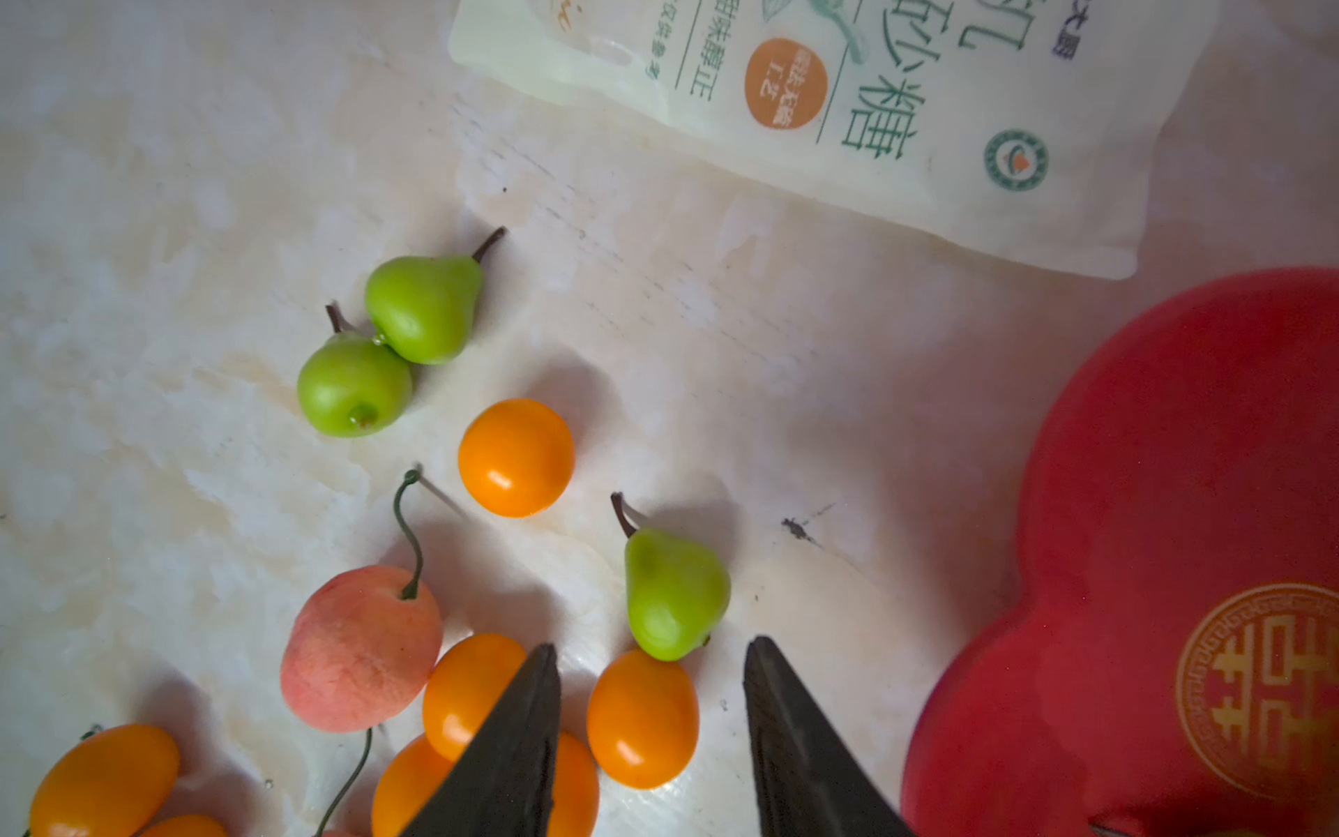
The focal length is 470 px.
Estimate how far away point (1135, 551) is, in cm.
13.9
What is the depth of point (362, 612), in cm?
13.1
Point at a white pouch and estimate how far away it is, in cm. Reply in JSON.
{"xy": [973, 120], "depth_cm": 13.4}
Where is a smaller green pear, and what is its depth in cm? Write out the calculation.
Pixel: (676, 570)
Opposite edges: (626, 579), (723, 565)
Apparent size = √((723 − 626)² + (579 − 565)²) = 98 px
Actual size ≈ 2.8 cm
Depth = focal length × actual size / apparent size = 470 × 2.8 / 98 = 13.4 cm
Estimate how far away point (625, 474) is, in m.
0.155
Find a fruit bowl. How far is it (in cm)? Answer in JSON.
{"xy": [1137, 710], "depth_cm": 14.0}
